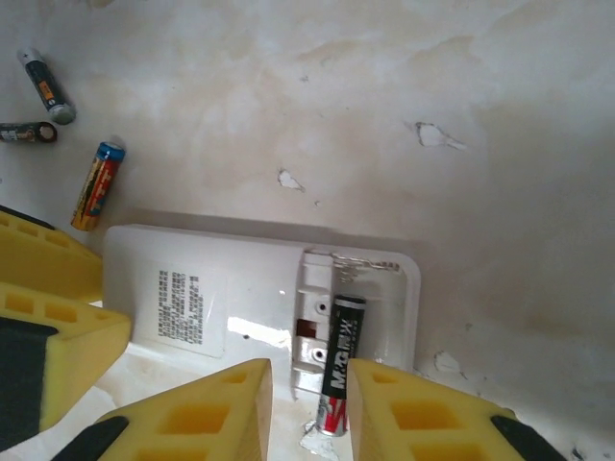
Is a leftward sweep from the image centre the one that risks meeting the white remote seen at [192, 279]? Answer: yes
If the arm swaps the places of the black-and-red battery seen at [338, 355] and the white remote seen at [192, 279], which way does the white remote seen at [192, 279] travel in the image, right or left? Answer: right
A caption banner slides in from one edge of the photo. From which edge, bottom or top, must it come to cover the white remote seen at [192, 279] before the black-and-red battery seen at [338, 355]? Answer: top
